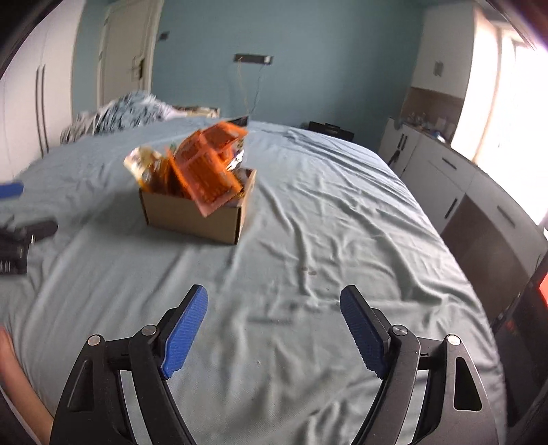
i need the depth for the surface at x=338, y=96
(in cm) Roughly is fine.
155 centimetres.
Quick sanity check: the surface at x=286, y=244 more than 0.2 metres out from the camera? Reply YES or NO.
YES.
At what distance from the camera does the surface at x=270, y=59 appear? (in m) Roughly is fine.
1.38 metres.
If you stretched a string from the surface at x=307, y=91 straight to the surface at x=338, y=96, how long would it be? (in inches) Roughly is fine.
11 inches.
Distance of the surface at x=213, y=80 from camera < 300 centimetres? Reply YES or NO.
YES.
